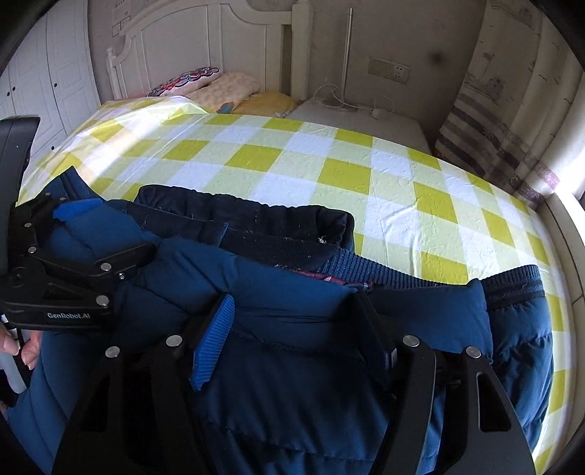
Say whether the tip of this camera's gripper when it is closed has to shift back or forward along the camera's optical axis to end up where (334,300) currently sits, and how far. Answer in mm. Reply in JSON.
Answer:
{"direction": "back", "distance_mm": 24}

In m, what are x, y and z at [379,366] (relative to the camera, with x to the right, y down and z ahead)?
(0.031, 0.045, 0.067)

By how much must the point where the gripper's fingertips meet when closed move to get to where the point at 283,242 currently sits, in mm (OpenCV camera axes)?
(-7, -36, 10)

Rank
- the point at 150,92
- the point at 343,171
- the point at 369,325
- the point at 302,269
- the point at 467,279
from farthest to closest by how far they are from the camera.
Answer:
1. the point at 150,92
2. the point at 343,171
3. the point at 467,279
4. the point at 302,269
5. the point at 369,325

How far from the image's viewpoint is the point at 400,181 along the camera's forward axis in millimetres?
248

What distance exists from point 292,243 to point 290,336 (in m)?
0.057

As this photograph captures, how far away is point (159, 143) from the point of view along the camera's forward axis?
12.03 inches

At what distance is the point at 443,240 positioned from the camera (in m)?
0.193

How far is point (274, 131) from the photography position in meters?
0.312

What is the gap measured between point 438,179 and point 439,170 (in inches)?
1.29

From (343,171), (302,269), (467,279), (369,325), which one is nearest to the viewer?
(369,325)

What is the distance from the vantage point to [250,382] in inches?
3.46

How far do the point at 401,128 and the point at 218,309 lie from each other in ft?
2.968

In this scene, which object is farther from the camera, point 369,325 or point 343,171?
point 343,171

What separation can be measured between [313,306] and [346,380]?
40 millimetres

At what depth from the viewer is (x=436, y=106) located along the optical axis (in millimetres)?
728

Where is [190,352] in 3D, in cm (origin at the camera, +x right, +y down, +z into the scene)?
(-3.6, 3.9, 6.6)

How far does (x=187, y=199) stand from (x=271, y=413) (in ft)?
0.593

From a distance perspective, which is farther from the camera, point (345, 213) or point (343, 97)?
point (343, 97)

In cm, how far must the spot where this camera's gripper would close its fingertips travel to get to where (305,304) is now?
2.6

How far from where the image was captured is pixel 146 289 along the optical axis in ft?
0.336

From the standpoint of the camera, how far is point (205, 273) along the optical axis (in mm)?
104

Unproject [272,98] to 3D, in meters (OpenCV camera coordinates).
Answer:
(-0.091, -0.611, 0.827)

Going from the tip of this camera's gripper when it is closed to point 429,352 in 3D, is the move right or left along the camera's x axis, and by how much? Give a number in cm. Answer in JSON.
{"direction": "right", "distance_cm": 4.6}

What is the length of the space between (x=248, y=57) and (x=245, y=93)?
24.7cm

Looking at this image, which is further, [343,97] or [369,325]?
[343,97]

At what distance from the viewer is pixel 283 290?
4.14 inches
